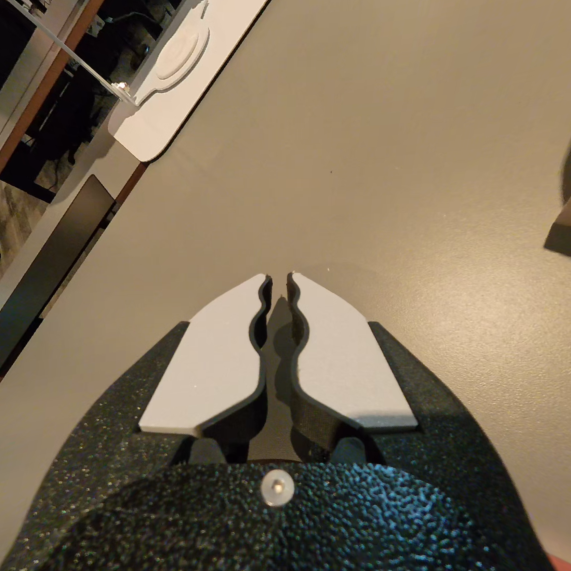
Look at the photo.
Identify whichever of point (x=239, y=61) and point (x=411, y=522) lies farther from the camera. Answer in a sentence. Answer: Of point (x=239, y=61) and point (x=411, y=522), the one sitting further away is point (x=239, y=61).
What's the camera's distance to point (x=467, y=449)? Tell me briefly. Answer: The camera is separated from point (x=467, y=449) by 5.9 cm.
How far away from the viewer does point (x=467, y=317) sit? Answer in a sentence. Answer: Seen from the camera, point (x=467, y=317) lies at a depth of 11.6 cm.
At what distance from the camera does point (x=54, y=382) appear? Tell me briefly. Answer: The depth at point (x=54, y=382) is 24.8 cm.
